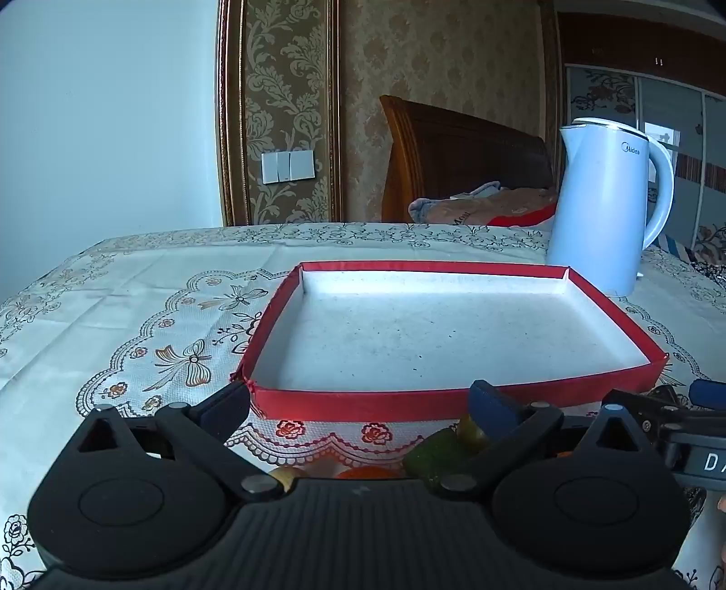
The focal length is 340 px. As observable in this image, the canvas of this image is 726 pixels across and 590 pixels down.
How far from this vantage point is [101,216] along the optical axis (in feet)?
2.35

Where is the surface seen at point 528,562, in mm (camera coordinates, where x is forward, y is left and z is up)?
(35, -26, -39)

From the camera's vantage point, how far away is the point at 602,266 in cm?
36.1

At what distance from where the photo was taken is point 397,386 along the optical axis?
9.12 inches

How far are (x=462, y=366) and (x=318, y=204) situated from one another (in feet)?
2.97

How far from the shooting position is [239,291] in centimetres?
37.2

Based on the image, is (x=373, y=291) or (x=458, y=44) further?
(x=458, y=44)

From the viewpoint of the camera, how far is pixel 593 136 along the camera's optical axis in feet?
1.04

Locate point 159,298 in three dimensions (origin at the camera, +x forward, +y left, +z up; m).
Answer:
(0.358, 0.240, 0.005)

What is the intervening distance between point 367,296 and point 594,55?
153.89 inches

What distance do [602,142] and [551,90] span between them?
108.20 inches

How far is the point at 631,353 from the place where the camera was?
233mm

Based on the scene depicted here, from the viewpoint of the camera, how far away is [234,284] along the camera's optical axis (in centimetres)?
39.1

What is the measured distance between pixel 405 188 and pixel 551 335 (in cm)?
100.9

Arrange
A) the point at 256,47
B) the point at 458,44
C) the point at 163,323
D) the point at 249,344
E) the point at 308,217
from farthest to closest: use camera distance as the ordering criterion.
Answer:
1. the point at 458,44
2. the point at 308,217
3. the point at 256,47
4. the point at 163,323
5. the point at 249,344

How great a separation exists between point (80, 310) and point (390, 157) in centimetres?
112.7

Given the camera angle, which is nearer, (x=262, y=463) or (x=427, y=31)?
(x=262, y=463)

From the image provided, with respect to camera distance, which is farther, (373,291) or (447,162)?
(447,162)

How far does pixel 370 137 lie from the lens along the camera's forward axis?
3.801ft

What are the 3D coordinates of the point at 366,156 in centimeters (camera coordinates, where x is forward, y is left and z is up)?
(117.6, -2.7, 53.8)

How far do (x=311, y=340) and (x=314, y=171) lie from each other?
84.9 cm

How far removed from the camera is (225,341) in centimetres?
27.9

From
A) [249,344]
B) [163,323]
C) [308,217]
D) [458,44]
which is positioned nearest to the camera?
[249,344]
